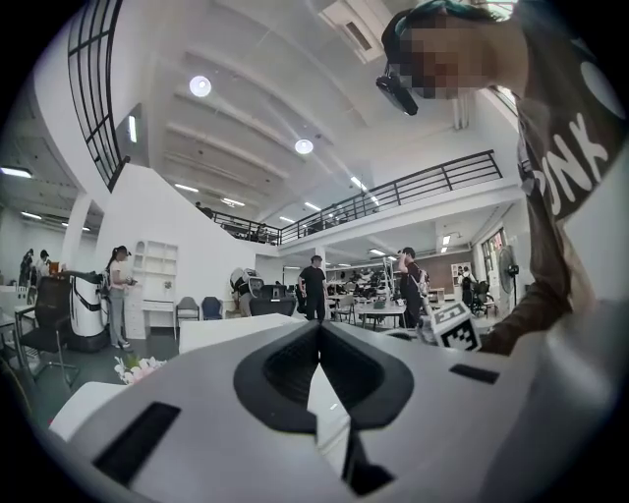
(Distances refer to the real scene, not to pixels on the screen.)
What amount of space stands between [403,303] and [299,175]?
605.2cm

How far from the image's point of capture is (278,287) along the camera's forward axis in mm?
1539

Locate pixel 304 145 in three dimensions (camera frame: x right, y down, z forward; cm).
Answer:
(-33.2, -293.2, 362.8)

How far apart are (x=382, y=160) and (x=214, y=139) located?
6.010 meters

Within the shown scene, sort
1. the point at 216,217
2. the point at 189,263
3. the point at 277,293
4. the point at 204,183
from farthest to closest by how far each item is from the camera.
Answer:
the point at 204,183 → the point at 216,217 → the point at 189,263 → the point at 277,293

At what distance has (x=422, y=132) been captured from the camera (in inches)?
130.41

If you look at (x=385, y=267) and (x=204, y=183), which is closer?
(x=385, y=267)

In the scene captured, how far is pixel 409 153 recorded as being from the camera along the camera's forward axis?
380.1 cm

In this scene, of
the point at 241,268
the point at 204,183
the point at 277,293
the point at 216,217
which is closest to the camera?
the point at 277,293

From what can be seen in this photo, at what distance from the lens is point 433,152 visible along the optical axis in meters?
3.265

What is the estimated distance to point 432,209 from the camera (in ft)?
8.682

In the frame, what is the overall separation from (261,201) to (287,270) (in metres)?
4.109

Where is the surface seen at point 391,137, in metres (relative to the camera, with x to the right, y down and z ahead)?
(2.457, -3.714, 3.824)

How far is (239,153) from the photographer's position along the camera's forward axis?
183.13 inches

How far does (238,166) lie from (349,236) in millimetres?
5492

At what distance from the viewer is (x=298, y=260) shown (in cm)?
720.1

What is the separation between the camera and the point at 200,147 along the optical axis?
4.093 meters

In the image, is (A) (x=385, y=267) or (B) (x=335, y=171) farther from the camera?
(B) (x=335, y=171)

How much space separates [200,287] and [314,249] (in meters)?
3.589

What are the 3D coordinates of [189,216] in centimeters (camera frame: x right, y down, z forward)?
(-298.5, -80.7, 282.6)

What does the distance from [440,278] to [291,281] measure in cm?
715.5

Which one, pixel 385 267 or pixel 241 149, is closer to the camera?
pixel 385 267

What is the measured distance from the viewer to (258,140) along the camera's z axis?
438.1cm
